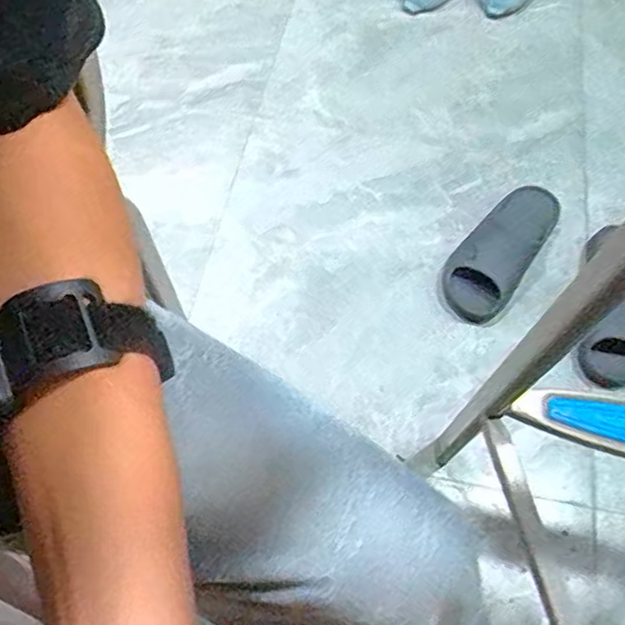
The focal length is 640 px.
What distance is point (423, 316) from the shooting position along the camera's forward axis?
0.95 meters

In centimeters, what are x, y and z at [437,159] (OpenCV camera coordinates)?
(21.4, -26.1, 109.0)

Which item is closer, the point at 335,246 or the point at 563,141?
the point at 335,246

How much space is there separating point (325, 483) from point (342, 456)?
0.070ft

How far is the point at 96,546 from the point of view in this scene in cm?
20.5

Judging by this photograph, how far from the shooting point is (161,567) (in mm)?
206

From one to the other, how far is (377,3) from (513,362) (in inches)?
39.50

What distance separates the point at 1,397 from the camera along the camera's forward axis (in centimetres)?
22.8

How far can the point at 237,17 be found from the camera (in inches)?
51.58

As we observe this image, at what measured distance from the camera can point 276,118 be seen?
3.758ft

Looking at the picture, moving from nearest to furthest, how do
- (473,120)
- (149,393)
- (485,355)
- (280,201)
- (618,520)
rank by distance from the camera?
(149,393)
(618,520)
(485,355)
(280,201)
(473,120)

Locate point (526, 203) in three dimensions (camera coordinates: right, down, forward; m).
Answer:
(0.339, -0.172, 1.007)

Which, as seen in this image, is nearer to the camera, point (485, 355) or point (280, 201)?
point (485, 355)

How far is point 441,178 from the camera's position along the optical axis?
3.496 feet

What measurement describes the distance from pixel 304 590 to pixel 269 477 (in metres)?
0.06

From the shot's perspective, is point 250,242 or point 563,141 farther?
point 563,141

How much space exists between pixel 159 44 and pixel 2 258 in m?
1.08

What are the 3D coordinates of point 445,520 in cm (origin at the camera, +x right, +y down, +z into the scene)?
(7.2, 11.3, 34.4)

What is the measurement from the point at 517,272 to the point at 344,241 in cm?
26.8

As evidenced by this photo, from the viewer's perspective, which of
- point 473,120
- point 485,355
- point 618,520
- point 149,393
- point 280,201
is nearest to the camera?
point 149,393

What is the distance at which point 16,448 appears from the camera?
0.23 metres

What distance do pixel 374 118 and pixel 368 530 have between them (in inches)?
37.45

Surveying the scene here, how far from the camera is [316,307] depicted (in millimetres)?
956
